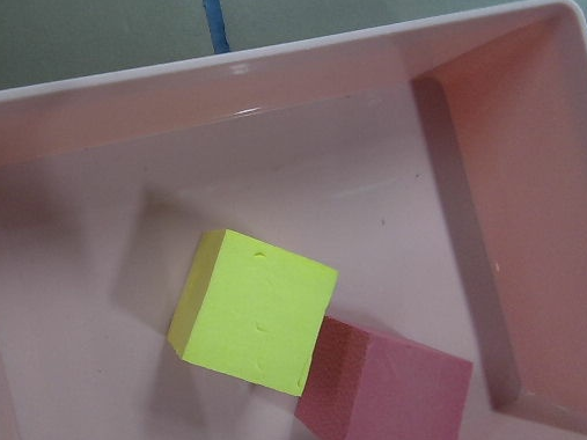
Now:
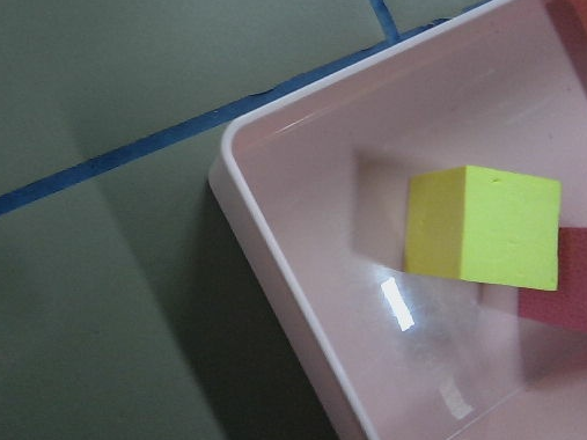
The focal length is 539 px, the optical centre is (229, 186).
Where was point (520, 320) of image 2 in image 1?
[294, 419]
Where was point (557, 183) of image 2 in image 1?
[334, 272]
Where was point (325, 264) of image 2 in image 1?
[74, 308]
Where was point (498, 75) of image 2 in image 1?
[337, 143]
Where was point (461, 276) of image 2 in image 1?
[184, 357]
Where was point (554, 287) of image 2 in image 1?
[298, 392]
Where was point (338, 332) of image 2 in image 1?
[68, 390]
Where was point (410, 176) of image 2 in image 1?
[204, 231]
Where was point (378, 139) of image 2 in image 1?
[176, 182]
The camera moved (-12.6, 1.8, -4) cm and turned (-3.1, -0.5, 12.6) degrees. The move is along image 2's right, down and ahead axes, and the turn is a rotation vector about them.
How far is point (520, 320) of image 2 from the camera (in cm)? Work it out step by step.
In image 1: (294, 419)
Lens distortion: small
Without the rotation = (294, 419) rotated by (3.1, 0.5, -12.6) degrees = (343, 366)
Shift in x = 343 - 520 = -177 px
Pixels from centre = 343 - 229 = 114 px
Depth = (focal length × move right - pixels from centre × move ahead) / shift = (539 × (-12.6) - 114 × (-4)) / (-177) = (-6791.4 - (-456)) / (-177) = -6335.4 / (-177) = 35.8 cm
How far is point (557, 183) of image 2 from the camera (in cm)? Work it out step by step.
In image 1: (334, 272)
Lens distortion: small
Without the rotation = (334, 272) rotated by (3.1, 0.5, -12.6) degrees = (351, 217)
Shift in x = 351 - 557 = -206 px
Pixels from centre = 351 - 229 = 122 px
Depth = (focal length × move right - pixels from centre × move ahead) / shift = (539 × (-12.6) - 122 × (-4)) / (-206) = (-6791.4 - (-488)) / (-206) = -6303.4 / (-206) = 30.6 cm
